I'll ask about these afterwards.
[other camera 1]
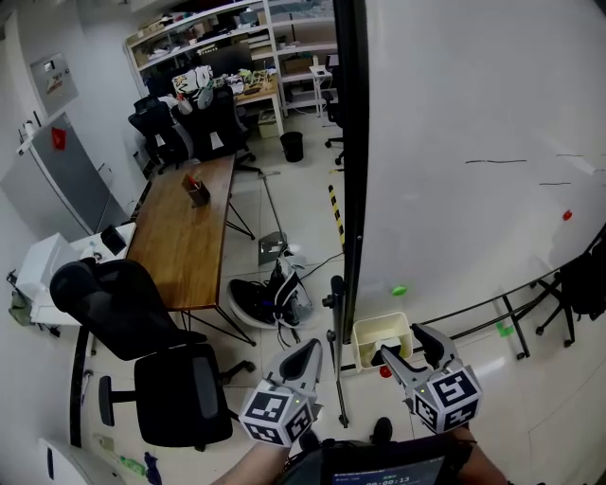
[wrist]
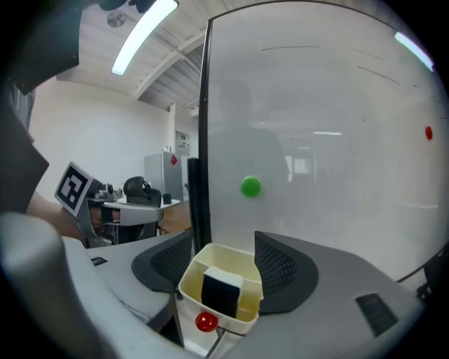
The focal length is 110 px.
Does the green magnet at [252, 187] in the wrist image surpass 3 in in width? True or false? False
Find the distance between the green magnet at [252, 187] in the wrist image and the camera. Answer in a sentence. It's 6.9 in away.
